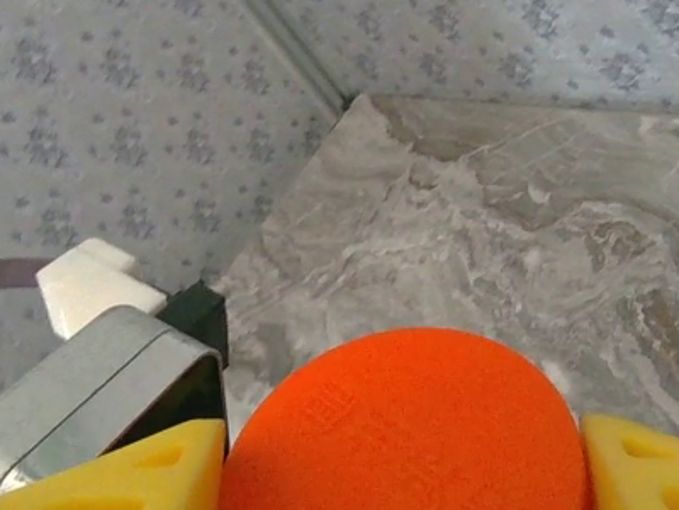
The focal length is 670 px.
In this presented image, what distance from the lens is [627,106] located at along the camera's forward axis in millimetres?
597

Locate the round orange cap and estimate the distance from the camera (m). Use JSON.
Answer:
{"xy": [409, 478], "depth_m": 0.085}

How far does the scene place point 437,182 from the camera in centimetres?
67.5

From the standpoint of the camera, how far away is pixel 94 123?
73.1 cm

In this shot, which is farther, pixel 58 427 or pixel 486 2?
pixel 486 2

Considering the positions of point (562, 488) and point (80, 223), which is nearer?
point (562, 488)

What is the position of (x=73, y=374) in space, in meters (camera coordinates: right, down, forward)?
(-0.044, 0.020, 0.116)

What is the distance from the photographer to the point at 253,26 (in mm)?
822

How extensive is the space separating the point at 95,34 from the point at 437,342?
0.71 metres

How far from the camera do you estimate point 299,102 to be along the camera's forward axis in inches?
35.00

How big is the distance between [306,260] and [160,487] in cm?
64.6

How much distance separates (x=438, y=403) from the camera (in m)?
0.09

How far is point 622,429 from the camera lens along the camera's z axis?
0.279 ft

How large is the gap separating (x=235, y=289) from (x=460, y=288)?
29.2 centimetres

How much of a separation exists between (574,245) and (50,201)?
1.753 feet

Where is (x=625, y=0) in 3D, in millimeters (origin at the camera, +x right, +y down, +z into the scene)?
(228, -202, 497)

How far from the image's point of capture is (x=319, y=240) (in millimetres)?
728
